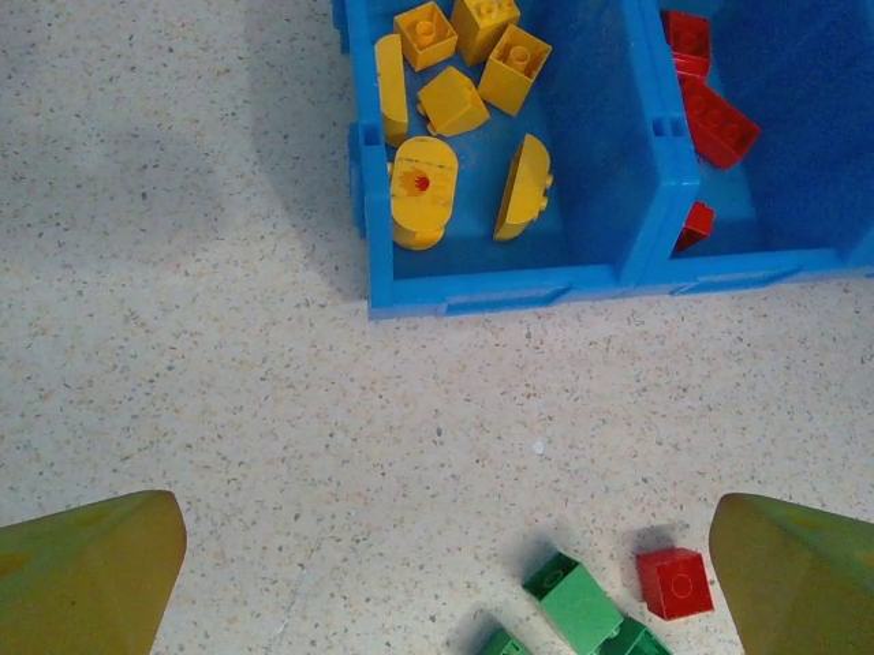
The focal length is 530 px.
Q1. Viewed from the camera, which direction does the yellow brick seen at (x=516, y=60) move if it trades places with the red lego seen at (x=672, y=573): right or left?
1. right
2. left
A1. 1

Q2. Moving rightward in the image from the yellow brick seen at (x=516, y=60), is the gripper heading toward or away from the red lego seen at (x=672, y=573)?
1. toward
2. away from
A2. 1

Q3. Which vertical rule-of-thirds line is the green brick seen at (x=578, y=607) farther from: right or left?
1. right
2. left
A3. 2

